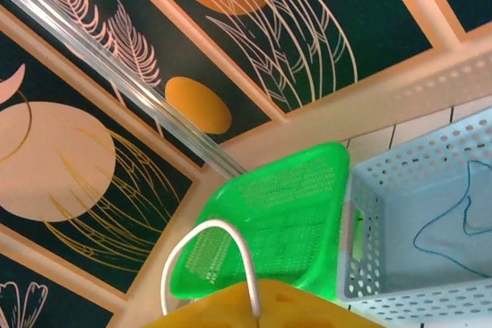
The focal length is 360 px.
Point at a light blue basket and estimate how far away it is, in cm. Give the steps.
Location: (395, 282)
Opposite edges: (436, 131), (436, 318)
Span in pixels = 318 − 131 = 187 px
Actual span ≈ 21.8 cm
Distance from the camera = focal length × actual span / span in pixels = 360 × 21.8 / 187 = 42.0 cm
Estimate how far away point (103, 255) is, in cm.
74.9
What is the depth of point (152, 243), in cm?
81.9
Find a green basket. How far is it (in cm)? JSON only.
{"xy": [283, 205], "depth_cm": 71.0}
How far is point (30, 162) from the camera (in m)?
0.70
